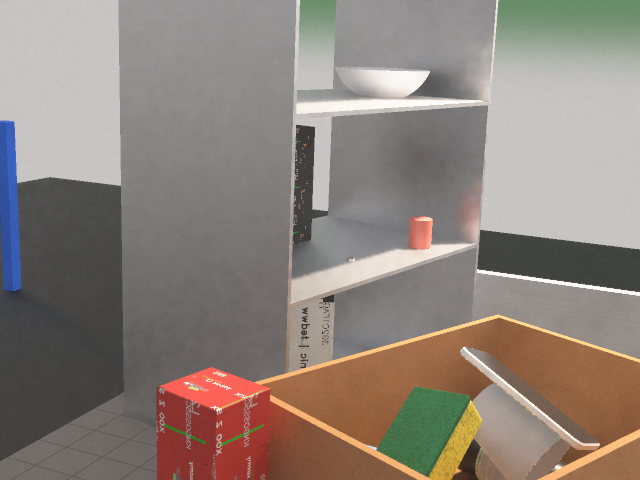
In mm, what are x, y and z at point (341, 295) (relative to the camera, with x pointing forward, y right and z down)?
(1480, 36, 94)

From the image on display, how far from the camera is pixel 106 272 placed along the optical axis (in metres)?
4.187

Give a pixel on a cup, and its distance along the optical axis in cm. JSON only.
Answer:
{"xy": [516, 437], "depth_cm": 88.6}

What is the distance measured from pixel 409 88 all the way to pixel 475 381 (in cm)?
41.5

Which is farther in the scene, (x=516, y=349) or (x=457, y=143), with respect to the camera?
(x=457, y=143)

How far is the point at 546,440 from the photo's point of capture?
34.41 inches

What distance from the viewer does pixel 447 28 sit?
4.199 feet

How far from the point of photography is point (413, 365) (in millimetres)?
1009

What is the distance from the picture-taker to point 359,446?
2.419 ft

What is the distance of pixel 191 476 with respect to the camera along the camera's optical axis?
763 millimetres

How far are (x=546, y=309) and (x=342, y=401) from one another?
557 millimetres

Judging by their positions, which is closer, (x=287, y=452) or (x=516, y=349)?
(x=287, y=452)

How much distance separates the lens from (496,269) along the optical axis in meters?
4.517

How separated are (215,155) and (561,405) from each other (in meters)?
0.504

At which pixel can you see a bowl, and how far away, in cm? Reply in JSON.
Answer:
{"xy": [382, 81], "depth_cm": 120.2}

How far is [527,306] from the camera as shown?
4.580ft

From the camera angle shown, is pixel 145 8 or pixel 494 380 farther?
pixel 145 8

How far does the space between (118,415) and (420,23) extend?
0.710m

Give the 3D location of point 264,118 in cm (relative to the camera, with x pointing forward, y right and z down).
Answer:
(94.7, -6.0, -13.1)
